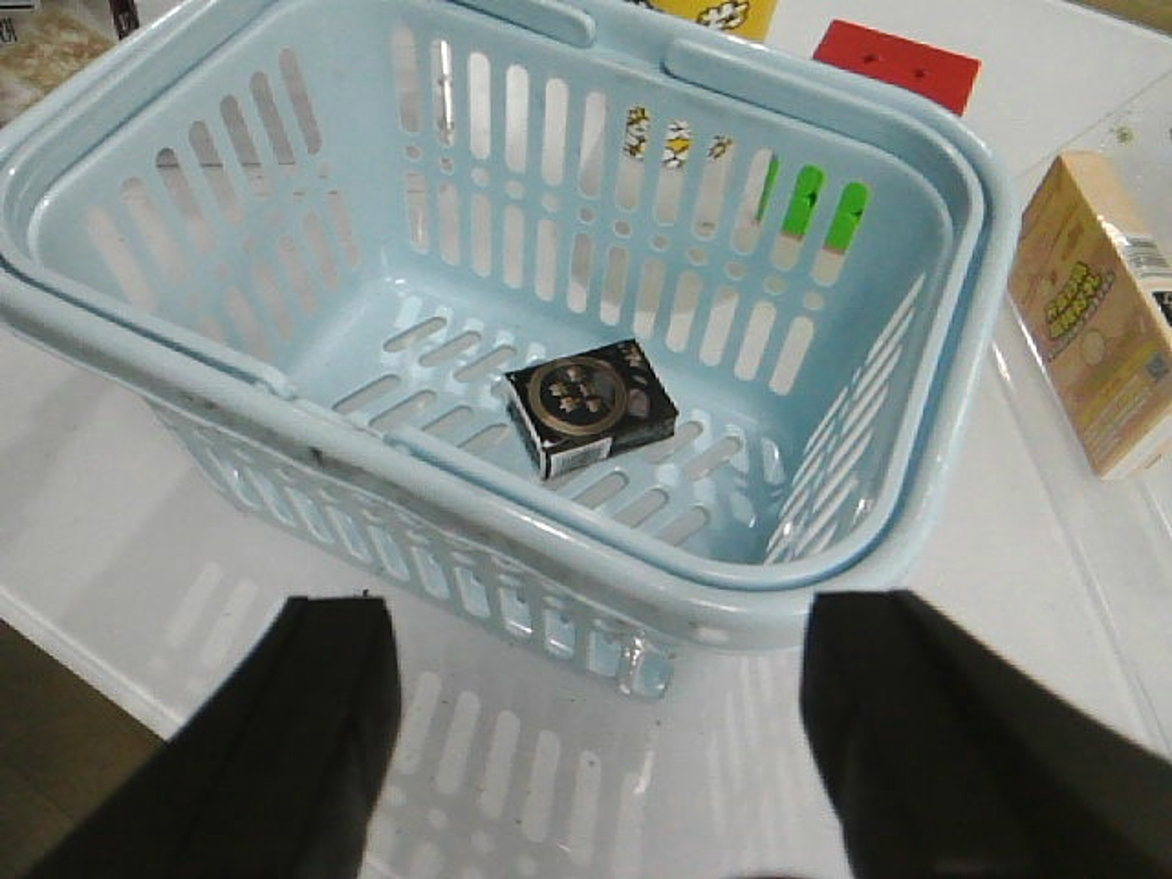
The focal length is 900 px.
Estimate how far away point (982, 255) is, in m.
0.30
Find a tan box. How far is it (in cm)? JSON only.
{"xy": [1092, 279], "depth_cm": 45.9}
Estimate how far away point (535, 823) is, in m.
0.36
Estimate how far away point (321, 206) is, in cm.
43.9
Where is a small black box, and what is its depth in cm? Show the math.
Pixel: (583, 407)
Endpoints: (520, 427), (657, 382)
Apparent size = √((657 - 520)² + (427 - 382)²) = 144 px
Real size ≈ 7.3 cm
Distance = focal length · real size / apparent size = 900 · 7.3 / 144 = 45.6 cm
